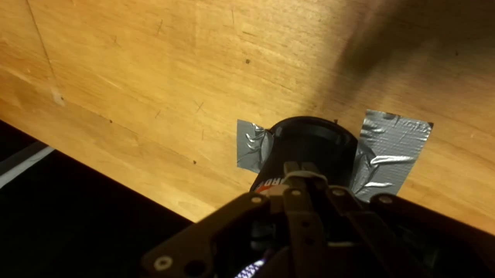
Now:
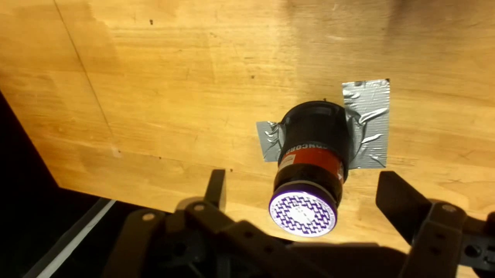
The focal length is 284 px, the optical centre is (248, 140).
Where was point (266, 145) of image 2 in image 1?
[244, 149]
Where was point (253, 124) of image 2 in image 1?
[233, 121]
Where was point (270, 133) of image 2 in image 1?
[251, 138]
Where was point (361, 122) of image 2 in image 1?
[373, 163]
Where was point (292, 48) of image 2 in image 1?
[314, 39]
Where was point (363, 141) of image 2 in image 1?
[367, 185]
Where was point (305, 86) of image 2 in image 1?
[315, 96]
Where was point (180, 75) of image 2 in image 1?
[149, 28]
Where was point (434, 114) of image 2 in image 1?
[471, 184]
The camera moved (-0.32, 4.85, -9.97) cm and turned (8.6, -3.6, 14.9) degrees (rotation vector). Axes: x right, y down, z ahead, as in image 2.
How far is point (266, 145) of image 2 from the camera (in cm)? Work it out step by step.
Same point in image 1: (244, 149)
Lens distortion: small
Corrected for the turn = (244, 149) rotated by (-8.6, 3.6, -14.9) degrees = (270, 190)
Parallax in y = 190 − 145 = 45 px
Pixels from centre = 190 − 140 = 50 px
Depth = (focal length × move down − pixels from centre × move ahead) ÷ parallax = (284 × 4.85 − 50 × (-9.97)) ÷ 45 = (1377.4 − (-498.5)) ÷ 45 = 1875.9 ÷ 45 = 41.7 cm
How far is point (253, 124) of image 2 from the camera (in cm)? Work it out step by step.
Same point in image 1: (233, 121)
Lens distortion: small
Corrected for the turn = (233, 121) rotated by (-8.6, 3.6, -14.9) degrees = (252, 165)
Parallax in y = 165 − 124 = 41 px
Pixels from centre = 165 − 140 = 25 px
Depth = (focal length × move down − pixels from centre × move ahead) ÷ parallax = (284 × 4.85 − 25 × (-9.97)) ÷ 41 = (1377.4 − (-249.25)) ÷ 41 = 1626.65 ÷ 41 = 39.7 cm
